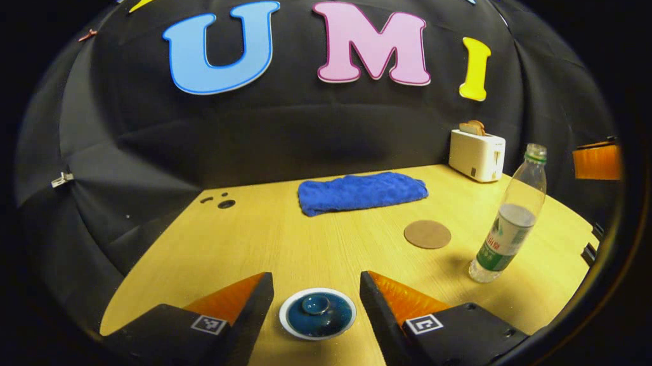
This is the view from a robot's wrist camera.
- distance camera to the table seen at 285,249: 34.4 cm
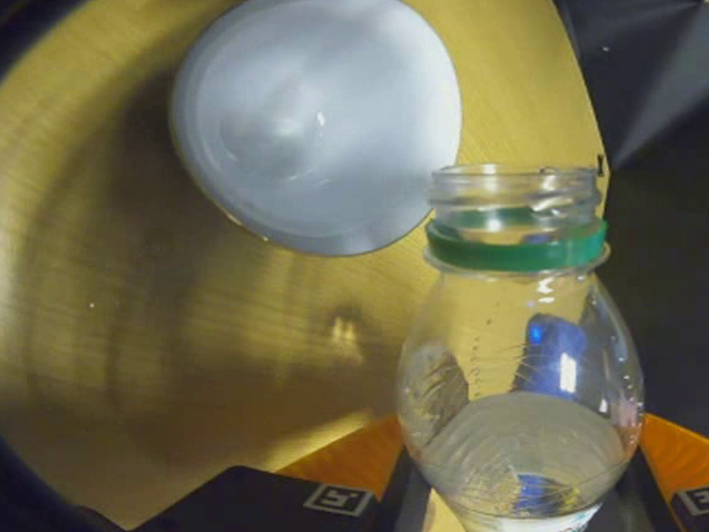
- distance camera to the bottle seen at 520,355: 7.5 cm
